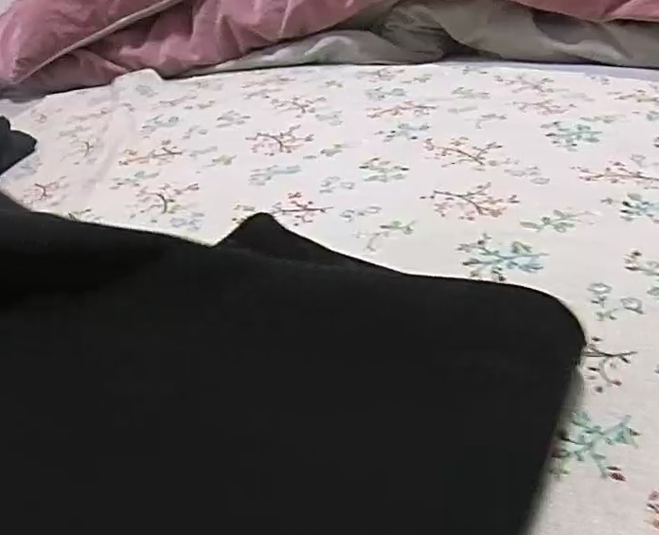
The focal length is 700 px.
> Say whether the point at (98, 472) sits closer to the lens than the point at (602, 530) does. Format: JSON
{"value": false}
> Say whether the point at (214, 20) sits closer to the lens than the point at (330, 131) does. Format: JSON
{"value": false}
> Say whether the point at (194, 220) sits closer to the lens than the point at (607, 414) does. Format: JSON
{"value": false}
> Less than 10cm from the camera: is that where the point at (43, 437) is? Format: JSON
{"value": false}
> How far does the point at (214, 20) sit from the point at (607, 414)? Measure in cm. Format: JSON
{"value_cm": 76.1}
